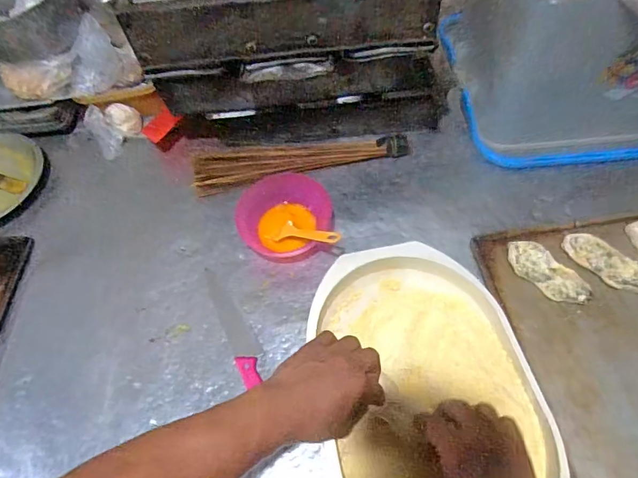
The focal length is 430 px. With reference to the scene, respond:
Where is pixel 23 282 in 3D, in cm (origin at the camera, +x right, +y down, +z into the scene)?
(-45.1, 6.6, 64.3)

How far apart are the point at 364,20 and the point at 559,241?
418 mm

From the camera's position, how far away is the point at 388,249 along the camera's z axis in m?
0.58

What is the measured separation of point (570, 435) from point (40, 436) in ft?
2.09

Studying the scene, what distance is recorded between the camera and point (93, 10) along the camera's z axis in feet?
2.36

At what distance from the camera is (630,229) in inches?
24.01

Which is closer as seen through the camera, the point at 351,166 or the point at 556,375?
the point at 556,375

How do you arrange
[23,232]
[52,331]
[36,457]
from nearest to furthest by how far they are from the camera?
[36,457] < [52,331] < [23,232]

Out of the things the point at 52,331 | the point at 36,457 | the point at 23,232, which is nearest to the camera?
the point at 36,457

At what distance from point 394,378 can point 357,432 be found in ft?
0.25

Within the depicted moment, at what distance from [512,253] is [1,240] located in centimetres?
77.9

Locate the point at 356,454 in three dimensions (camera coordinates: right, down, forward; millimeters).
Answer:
(40, 237, 467)

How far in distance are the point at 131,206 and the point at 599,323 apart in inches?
29.32

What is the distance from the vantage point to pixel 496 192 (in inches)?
26.50

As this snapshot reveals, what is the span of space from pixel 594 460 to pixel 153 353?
21.93 inches

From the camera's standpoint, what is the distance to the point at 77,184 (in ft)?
2.43

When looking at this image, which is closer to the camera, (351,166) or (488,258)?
(488,258)

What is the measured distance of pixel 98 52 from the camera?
0.75 meters

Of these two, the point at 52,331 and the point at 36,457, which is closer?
the point at 36,457

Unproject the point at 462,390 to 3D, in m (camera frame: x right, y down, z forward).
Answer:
(0.166, 0.175, 0.494)

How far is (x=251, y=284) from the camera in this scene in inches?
24.73

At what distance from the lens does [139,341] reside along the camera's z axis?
0.61 metres

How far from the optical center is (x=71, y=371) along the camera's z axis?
0.58 metres
